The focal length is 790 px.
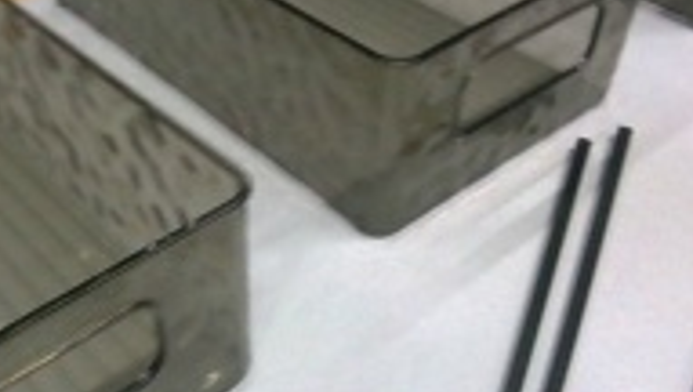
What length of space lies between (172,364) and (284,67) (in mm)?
126

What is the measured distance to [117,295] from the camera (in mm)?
180

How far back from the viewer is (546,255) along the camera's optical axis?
0.294 m

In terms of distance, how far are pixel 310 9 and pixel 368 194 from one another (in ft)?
0.566

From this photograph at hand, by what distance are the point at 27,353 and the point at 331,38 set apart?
143mm

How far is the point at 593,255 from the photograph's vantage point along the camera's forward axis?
0.296m

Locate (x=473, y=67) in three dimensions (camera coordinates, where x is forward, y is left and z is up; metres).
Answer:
(0.277, -0.042, 0.043)

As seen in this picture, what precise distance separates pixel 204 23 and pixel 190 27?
0.040 ft

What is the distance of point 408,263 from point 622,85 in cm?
16.1

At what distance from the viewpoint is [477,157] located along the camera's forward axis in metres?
0.314

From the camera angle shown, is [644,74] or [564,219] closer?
[564,219]

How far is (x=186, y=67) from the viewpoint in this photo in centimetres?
35.0

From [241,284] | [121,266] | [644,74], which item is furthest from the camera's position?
[644,74]

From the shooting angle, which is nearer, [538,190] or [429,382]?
[429,382]

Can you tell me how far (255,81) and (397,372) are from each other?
128 millimetres

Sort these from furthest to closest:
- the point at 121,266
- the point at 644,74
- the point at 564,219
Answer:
1. the point at 644,74
2. the point at 564,219
3. the point at 121,266

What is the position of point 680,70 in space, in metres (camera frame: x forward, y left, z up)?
(0.400, -0.158, 0.059)

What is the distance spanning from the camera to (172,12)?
33.7 cm

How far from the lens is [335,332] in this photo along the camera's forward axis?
0.870ft

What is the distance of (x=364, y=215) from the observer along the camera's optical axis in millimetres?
296

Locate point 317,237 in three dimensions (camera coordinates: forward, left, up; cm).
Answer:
(29.9, 1.2, -1.6)

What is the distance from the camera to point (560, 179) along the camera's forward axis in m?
0.333

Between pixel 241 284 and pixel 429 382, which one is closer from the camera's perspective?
pixel 241 284
